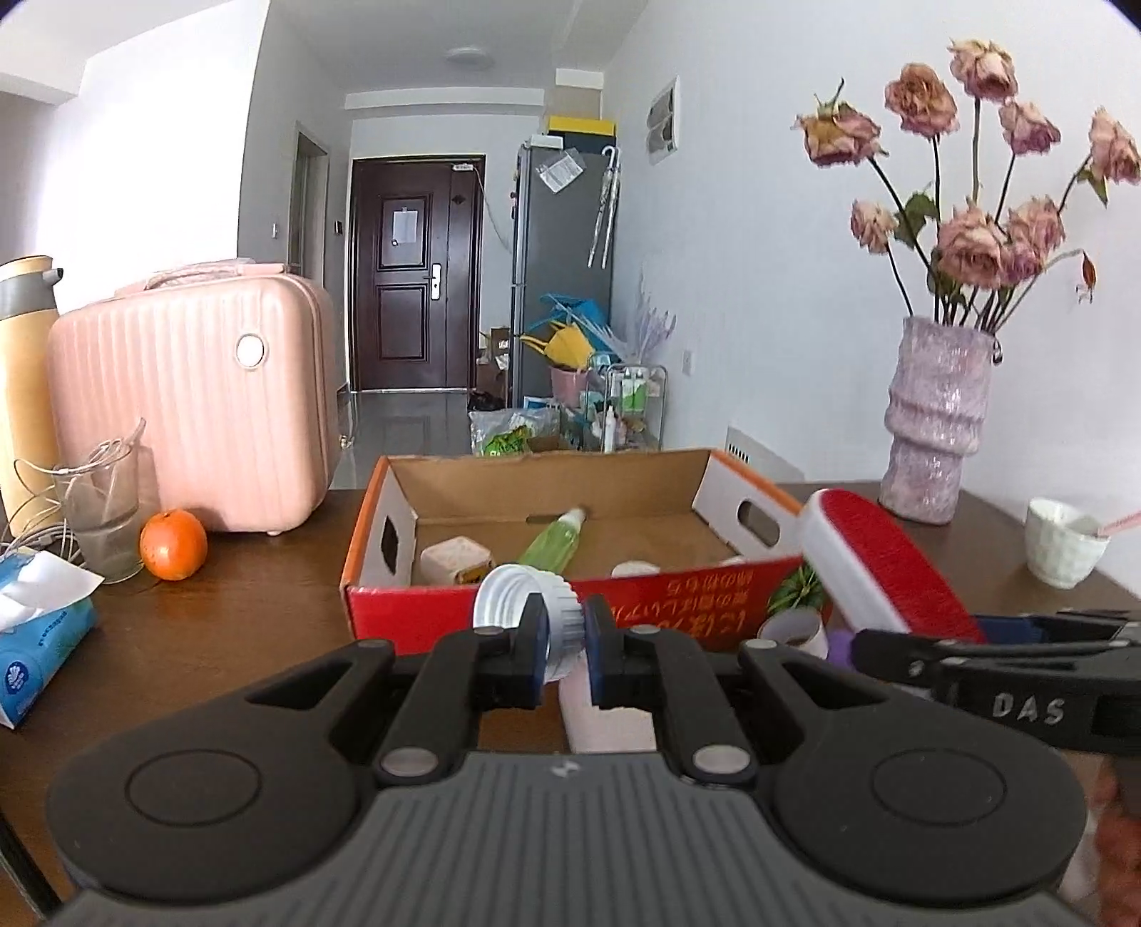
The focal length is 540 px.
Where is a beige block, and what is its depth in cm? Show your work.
Location: (456, 558)
Edges: (417, 575), (490, 550)
Span in pixels = √((490 - 417)² + (575 - 550)²) = 77 px
Physical span ≈ 5.9 cm
Depth = focal length × physical span / span in pixels = 540 × 5.9 / 77 = 41.4 cm
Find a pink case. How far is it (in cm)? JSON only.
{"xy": [200, 400], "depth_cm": 37.8}
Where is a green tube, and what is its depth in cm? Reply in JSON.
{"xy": [552, 543], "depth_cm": 41.7}
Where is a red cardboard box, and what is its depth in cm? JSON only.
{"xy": [416, 618], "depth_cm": 27.3}
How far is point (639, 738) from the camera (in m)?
0.217
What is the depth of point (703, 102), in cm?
155.3
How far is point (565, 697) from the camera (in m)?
0.251
